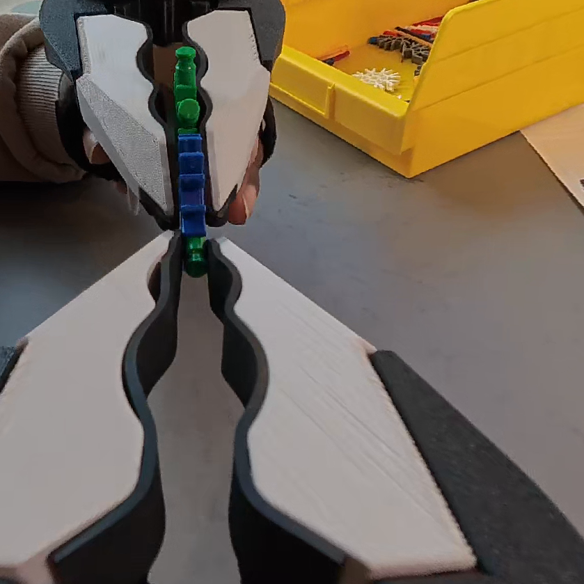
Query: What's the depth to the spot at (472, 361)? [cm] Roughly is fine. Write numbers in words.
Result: twenty-six centimetres
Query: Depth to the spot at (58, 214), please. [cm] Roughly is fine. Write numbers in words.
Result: thirty-five centimetres
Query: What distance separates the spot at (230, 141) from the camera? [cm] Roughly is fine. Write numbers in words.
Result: seventeen centimetres
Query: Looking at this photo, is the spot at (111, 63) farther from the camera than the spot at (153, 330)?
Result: yes
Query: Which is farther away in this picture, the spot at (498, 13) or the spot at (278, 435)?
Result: the spot at (498, 13)
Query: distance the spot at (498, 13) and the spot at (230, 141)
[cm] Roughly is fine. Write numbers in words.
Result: twenty-one centimetres
